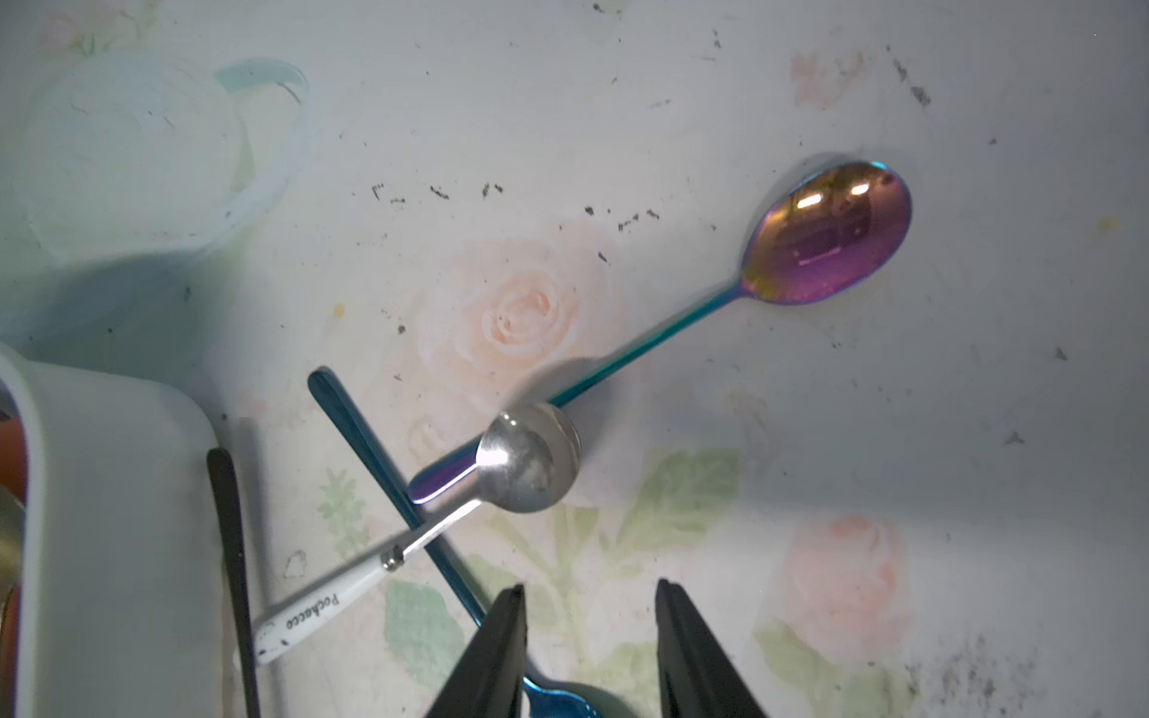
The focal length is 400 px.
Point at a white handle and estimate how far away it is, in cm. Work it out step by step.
Location: (313, 609)
Edge pixels: (254, 650), (382, 561)
Size in pixels = √((382 - 254)² + (650 - 561)²) = 156 px
True size ≈ 6.9 cm
Depth = focal length · true size / size in pixels = 400 · 6.9 / 156 = 17.7 cm
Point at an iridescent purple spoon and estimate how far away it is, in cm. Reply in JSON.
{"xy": [835, 228], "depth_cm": 14.1}
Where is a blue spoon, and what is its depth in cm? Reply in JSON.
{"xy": [385, 472], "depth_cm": 17.3}
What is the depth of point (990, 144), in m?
0.151
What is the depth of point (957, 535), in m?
0.140
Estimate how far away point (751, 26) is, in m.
0.170
